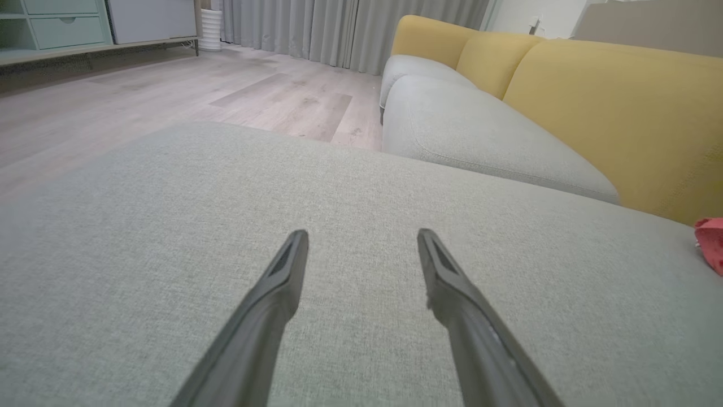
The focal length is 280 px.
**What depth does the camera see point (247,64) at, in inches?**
98.5 inches

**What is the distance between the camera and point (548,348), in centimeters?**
19.7 centimeters

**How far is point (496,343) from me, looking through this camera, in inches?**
2.4 inches

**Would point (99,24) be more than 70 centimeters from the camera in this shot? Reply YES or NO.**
YES

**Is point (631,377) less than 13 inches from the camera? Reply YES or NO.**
YES

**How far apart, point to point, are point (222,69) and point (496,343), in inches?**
107.8 inches

